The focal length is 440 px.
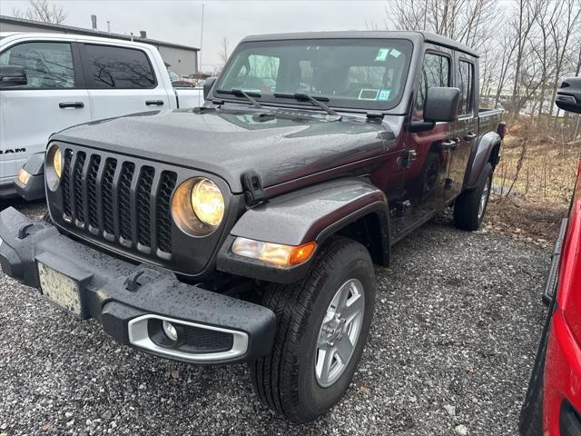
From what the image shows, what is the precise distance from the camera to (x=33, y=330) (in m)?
2.78

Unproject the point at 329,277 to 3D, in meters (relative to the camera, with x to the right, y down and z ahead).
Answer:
(0.17, 0.26, 1.92)

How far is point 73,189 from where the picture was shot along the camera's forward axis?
85.0 inches

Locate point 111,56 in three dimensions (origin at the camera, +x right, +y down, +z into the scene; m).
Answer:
(-2.23, -2.00, 5.46)

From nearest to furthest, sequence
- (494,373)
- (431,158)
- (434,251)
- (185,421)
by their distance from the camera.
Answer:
(185,421) → (494,373) → (431,158) → (434,251)

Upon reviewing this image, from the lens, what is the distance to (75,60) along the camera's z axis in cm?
509

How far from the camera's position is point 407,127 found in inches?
112

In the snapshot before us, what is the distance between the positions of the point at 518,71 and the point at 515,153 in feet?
12.0

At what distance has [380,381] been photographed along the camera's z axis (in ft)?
8.03

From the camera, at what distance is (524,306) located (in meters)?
3.36

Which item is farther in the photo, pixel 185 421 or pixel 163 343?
pixel 185 421

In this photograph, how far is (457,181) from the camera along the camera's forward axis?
13.3ft

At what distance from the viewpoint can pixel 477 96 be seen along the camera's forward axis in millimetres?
4441

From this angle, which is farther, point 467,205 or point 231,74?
point 467,205

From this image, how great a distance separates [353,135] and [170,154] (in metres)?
1.07

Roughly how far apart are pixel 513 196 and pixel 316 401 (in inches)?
231

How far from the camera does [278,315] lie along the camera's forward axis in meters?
1.83

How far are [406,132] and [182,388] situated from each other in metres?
2.03

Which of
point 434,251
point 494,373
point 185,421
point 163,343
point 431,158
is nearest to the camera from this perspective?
point 163,343

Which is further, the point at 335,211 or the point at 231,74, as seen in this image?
the point at 231,74

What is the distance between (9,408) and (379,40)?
307 cm

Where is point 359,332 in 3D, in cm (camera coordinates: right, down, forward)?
(37, 62, 235)

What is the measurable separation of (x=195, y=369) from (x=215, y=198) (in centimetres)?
121
